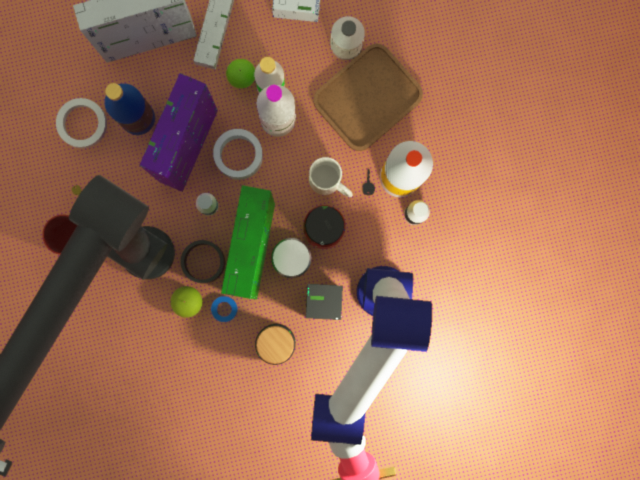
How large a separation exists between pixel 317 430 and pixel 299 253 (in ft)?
1.580

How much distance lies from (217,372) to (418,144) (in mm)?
657

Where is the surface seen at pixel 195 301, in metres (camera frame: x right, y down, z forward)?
(-0.261, 0.129, 2.290)

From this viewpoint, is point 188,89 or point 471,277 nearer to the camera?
point 188,89

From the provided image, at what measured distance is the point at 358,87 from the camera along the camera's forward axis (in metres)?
2.374

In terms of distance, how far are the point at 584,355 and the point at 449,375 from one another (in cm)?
29.4

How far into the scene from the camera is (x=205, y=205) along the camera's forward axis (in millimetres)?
2264

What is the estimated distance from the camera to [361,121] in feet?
7.774

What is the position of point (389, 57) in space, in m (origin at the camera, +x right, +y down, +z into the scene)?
(0.151, -0.396, 2.377)

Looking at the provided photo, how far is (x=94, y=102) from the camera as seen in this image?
234.3 centimetres

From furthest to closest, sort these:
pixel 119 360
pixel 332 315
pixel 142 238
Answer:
pixel 119 360, pixel 332 315, pixel 142 238

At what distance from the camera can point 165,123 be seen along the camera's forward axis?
6.807ft

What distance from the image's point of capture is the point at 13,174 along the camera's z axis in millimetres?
2355

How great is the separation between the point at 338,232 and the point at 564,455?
686 mm

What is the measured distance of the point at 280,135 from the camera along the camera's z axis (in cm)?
235.6

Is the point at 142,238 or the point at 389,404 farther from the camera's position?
the point at 389,404

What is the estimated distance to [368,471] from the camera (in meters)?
2.047
